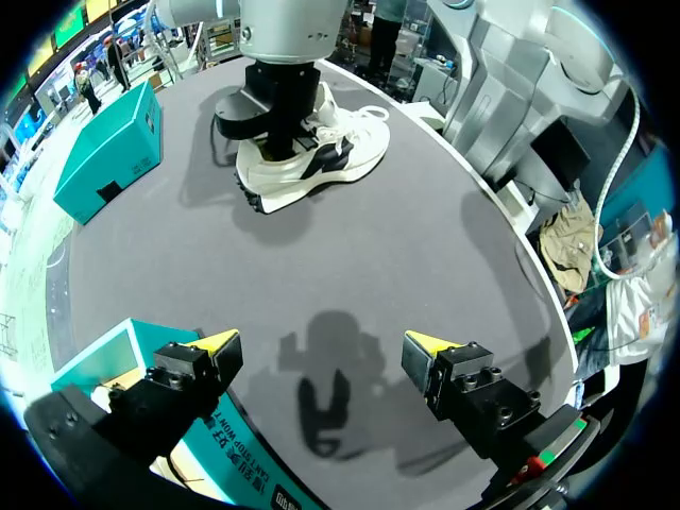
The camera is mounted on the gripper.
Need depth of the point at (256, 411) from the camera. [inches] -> That's 9 inches.
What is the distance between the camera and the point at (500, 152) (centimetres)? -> 57 centimetres or so.
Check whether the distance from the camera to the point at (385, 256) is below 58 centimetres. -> Yes
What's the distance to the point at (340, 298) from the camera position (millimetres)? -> I'd estimate 303 millimetres.
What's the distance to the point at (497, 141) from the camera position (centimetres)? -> Close to 54 centimetres.
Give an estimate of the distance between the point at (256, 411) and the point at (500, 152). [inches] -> Estimated: 38 inches.
